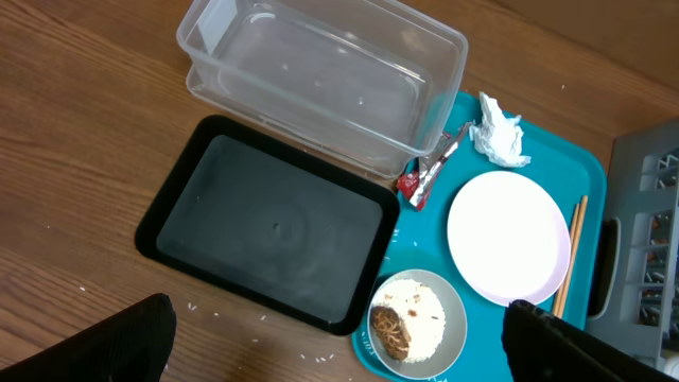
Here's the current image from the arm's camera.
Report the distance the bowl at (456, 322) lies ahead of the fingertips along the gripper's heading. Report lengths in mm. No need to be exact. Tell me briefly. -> Still 239 millimetres.
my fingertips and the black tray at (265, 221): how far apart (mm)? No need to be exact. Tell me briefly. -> roughly 348 millimetres
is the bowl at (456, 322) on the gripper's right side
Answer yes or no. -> yes
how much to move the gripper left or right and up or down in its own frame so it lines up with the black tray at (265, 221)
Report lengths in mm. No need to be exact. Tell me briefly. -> It's 93 millimetres left and 150 millimetres down.
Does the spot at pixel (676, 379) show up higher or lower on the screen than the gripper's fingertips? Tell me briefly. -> The spot at pixel (676, 379) is lower in the picture.
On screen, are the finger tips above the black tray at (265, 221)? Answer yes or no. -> No.
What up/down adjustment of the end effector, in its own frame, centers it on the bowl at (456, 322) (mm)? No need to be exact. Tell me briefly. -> Estimate: 257 millimetres down.
